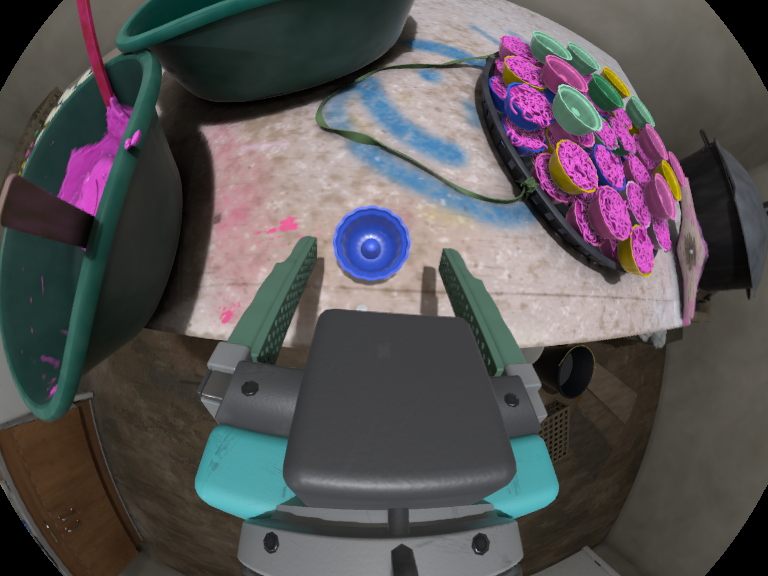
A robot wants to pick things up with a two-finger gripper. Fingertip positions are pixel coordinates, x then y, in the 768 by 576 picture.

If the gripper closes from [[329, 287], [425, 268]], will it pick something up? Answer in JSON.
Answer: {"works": false, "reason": "blocked"}

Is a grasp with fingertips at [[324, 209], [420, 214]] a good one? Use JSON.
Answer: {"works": false, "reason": "slips"}

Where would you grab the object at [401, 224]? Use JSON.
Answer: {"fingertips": [[323, 242], [418, 254]]}

